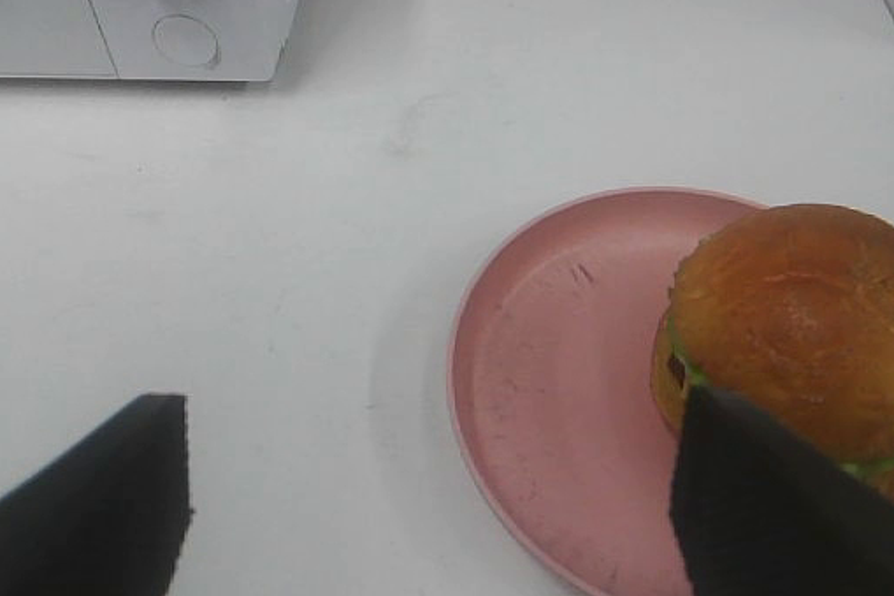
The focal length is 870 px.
Query: Fingertips to the burger @ [828, 333], what's the distance? Tell me briefly.
Result: Approximately 8.2 inches.
Query: Estimate how much forward motion is left before the fingertips draw level with the plate @ [555, 421]. Tell me briefly.
Result: 8.9 inches forward.
Query: Test item: indicate whether the plate @ [555, 421] is located left or right of the gripper. Tell me briefly.
Result: Right for the plate @ [555, 421].
